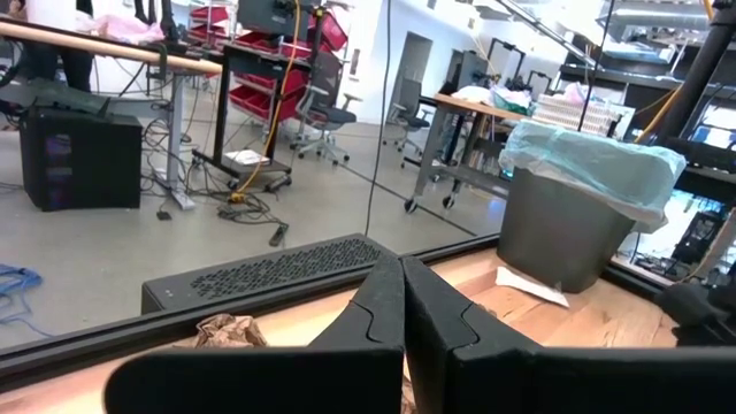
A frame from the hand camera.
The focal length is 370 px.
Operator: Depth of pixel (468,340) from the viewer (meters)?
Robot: around 0.060 m
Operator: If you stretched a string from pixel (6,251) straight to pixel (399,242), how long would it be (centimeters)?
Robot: around 202.6 cm
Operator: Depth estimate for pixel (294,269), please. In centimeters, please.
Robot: around 84.6 cm
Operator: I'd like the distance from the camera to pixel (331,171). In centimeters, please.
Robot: around 390.5 cm
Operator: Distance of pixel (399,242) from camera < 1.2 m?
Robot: no
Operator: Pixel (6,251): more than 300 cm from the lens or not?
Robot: no
